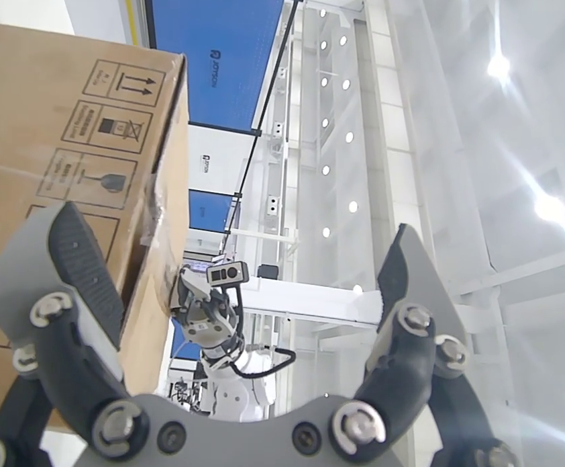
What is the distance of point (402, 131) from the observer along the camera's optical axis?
619.1cm

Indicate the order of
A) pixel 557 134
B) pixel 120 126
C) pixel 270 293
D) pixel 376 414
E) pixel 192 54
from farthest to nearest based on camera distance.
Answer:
1. pixel 270 293
2. pixel 557 134
3. pixel 192 54
4. pixel 120 126
5. pixel 376 414

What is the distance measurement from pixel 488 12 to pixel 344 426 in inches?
259.70

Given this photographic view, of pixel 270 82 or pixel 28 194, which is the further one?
pixel 270 82

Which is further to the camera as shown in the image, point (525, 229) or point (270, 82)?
point (525, 229)

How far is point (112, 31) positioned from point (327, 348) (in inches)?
265.91

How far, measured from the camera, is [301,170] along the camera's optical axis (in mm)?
7765

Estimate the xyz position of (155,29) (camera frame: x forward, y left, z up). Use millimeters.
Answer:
(2255, 975, 1587)

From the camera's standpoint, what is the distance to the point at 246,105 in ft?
9.736

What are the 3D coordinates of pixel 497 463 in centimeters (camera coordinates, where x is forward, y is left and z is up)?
(7.2, -4.5, -4.9)

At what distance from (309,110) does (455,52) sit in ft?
11.095

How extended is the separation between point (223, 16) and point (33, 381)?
2.658 m

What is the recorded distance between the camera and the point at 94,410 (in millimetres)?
64

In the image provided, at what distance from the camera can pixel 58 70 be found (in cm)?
18.0

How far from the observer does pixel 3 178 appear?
0.496ft

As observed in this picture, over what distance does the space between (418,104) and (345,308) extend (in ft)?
13.164

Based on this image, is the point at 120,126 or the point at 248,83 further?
the point at 248,83

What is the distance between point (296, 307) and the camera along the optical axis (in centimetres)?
555.3

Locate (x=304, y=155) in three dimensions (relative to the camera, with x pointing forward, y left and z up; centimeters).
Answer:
(783.7, -54.8, 189.6)

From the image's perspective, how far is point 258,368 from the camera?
0.503 m

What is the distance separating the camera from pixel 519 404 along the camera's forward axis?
4.318 meters

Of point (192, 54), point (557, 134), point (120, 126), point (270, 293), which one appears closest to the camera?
point (120, 126)

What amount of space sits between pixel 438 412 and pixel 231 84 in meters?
3.026
